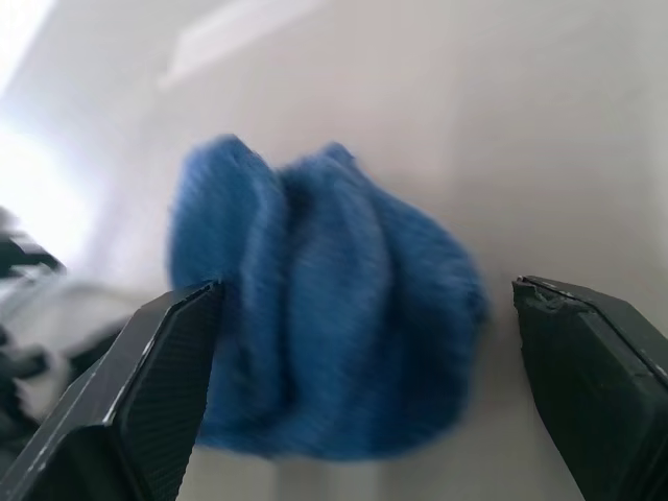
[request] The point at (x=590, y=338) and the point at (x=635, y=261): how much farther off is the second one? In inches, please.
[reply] By about 0.9 inches.
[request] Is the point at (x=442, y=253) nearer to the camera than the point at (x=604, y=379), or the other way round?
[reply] It looks like the point at (x=604, y=379) is nearer.
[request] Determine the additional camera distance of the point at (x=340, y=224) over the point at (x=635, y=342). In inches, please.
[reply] It's 1.1 inches farther away.
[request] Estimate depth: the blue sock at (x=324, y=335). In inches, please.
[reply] Estimated at 3.3 inches.
